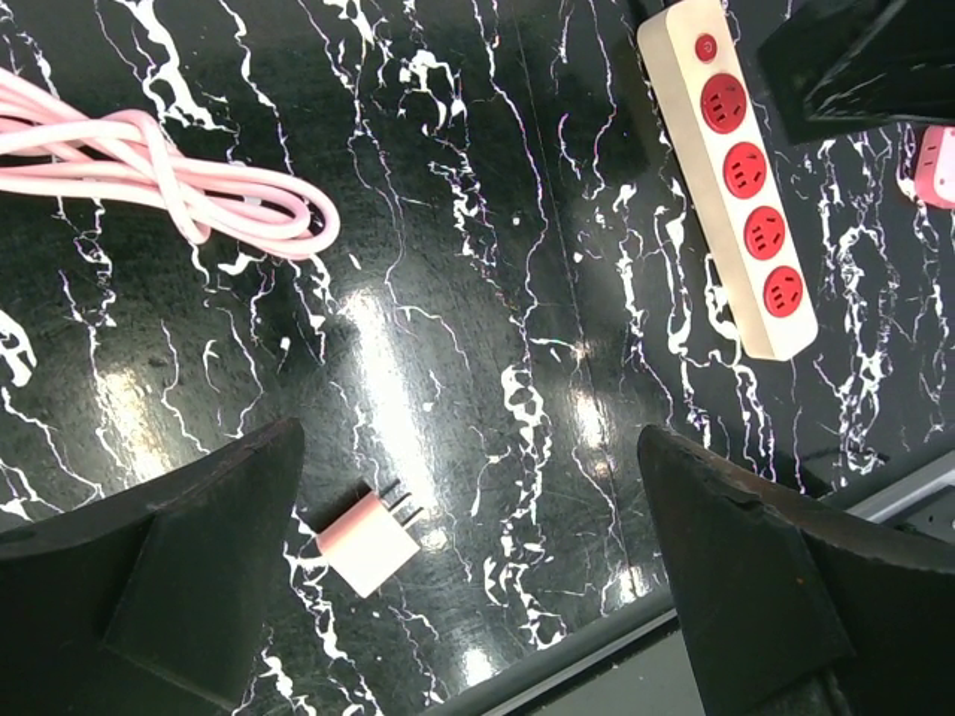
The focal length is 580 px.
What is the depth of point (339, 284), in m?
0.324
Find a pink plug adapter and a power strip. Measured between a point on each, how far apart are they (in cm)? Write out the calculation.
Pink plug adapter: pixel (366, 545), depth ≈ 32.1 cm
Power strip: pixel (688, 51), depth ≈ 35.3 cm
Difference across the image ≈ 34.9 cm
Depth difference = 35.3 − 32.1 = 3.2 cm
Total distance = √(difference across the image² + depth difference²) = √(34.9² + 3.2²) = 35.0 cm
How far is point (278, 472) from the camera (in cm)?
13.2
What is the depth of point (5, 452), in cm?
27.7
